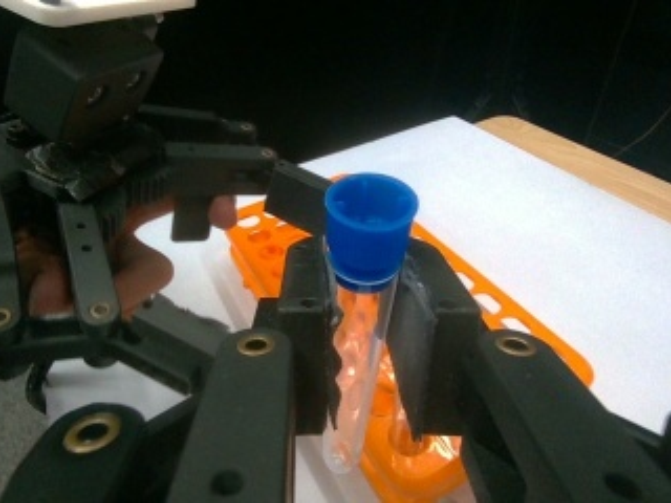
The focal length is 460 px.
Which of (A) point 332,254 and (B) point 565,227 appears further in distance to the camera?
(B) point 565,227

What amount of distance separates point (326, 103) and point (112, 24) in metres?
1.12

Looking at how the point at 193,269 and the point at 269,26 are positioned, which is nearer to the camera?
the point at 193,269

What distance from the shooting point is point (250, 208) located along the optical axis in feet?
1.20

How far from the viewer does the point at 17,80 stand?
13.4cm

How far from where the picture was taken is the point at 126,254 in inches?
7.10

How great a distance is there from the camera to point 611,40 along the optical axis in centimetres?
125.1

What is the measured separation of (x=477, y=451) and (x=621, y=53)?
150.3 cm

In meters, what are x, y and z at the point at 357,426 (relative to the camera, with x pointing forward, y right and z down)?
(0.112, 0.005, 0.043)

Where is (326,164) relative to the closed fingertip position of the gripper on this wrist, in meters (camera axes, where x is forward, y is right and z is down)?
(0.398, -0.014, -0.106)

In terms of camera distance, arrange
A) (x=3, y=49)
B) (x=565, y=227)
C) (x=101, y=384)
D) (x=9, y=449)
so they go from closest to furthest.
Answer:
(x=101, y=384) → (x=565, y=227) → (x=3, y=49) → (x=9, y=449)

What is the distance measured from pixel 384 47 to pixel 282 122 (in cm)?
37.4

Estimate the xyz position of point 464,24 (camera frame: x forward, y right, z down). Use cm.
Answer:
(137.7, 38.4, -68.1)

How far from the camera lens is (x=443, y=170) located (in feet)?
1.61

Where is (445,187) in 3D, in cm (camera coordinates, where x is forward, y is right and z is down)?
(46.3, 11.0, -6.4)

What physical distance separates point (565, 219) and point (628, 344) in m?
0.14

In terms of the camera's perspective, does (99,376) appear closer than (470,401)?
No

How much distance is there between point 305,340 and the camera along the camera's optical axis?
0.08 metres

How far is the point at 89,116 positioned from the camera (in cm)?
14.9

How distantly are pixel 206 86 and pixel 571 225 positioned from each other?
2.744ft

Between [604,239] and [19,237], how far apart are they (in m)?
0.41

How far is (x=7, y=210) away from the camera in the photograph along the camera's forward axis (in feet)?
0.43

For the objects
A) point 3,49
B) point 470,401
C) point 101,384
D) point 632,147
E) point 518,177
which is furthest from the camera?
point 632,147

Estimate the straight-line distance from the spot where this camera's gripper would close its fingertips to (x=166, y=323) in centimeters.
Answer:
5.0

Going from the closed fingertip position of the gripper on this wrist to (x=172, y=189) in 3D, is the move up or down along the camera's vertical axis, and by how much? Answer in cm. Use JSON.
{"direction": "up", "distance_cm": 3.4}

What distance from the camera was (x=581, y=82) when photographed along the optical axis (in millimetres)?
1352

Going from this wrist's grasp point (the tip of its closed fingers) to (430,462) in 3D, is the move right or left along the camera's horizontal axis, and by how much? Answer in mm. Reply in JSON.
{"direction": "right", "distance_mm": 39}
